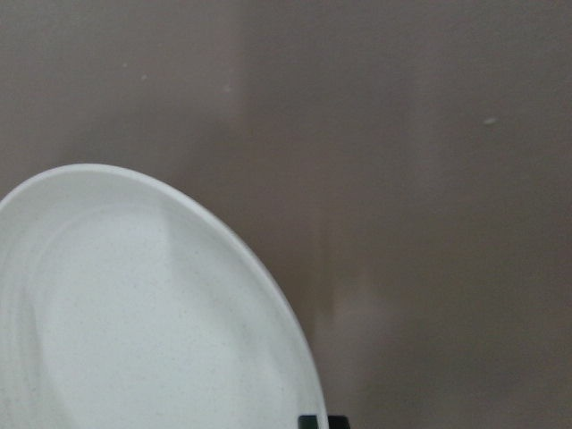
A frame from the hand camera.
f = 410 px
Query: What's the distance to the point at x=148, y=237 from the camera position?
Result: About 8.4 inches
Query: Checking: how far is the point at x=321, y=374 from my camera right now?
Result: About 8.6 inches
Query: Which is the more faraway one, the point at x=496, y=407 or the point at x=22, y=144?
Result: The point at x=22, y=144
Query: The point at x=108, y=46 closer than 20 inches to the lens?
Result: Yes
